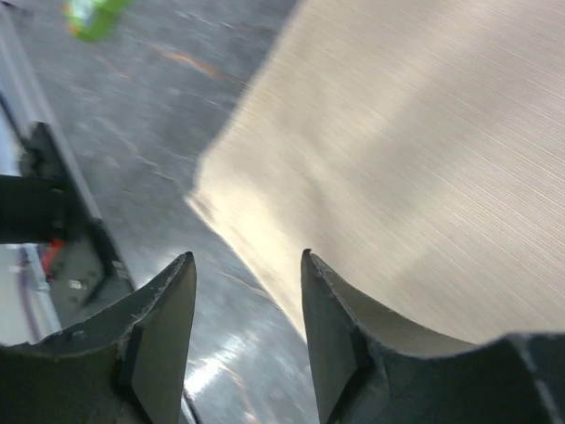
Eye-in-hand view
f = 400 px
Input: How big is the gap between the gripper tips and the cloth at (427,152) (centimeters)? A rough figure will do.
Output: 10 cm
